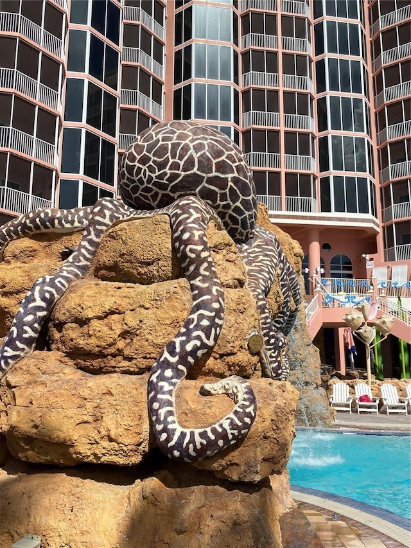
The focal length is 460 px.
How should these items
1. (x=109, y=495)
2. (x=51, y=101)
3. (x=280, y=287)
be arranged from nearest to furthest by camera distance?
(x=109, y=495) → (x=280, y=287) → (x=51, y=101)

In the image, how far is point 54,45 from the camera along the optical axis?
23594 millimetres

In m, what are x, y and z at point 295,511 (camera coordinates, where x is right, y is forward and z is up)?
(1.05, 5.34, -2.75)

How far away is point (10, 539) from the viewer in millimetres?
3182

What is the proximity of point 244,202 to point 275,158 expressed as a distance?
82.8 feet

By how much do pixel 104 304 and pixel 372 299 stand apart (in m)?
21.4

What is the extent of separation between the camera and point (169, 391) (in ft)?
10.8

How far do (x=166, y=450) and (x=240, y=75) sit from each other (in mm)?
30177

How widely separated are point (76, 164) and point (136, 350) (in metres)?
22.1

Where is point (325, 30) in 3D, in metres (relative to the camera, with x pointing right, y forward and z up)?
(7.87, 30.22, 15.99)

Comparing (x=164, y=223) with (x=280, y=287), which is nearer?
(x=164, y=223)

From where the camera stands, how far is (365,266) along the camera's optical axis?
30.8m

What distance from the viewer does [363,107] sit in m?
29.6

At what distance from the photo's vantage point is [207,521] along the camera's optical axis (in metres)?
3.18

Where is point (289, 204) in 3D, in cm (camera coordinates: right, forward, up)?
(524, 2853, 430)

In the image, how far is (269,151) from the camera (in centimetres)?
2914

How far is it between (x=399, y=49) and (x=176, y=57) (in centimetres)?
1478

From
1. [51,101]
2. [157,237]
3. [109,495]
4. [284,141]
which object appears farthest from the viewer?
[284,141]

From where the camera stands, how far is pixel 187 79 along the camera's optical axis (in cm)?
2900

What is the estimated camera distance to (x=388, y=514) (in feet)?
19.5

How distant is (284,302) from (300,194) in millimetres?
24112

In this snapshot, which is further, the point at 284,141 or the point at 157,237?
the point at 284,141

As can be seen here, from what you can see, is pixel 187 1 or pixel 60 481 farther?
pixel 187 1
